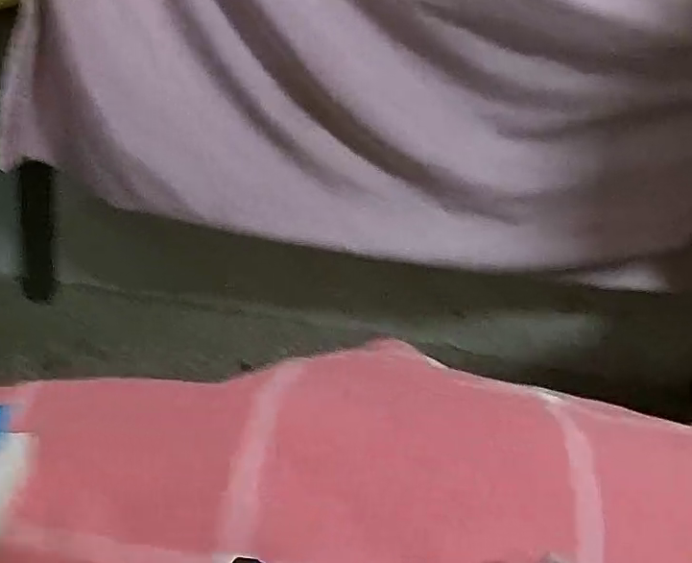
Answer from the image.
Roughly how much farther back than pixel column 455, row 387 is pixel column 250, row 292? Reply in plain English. Just about 0.845 m.
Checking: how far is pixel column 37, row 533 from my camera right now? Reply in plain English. Somewhere near 0.144 m.
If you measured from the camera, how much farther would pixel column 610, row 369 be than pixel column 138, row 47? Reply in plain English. 0.321 m.
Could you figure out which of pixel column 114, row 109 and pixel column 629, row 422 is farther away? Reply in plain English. Pixel column 114, row 109 is deeper.
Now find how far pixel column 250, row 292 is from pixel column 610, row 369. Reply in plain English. Straight line: 0.705 m.
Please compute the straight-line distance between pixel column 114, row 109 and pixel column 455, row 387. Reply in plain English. Just about 0.739 m.
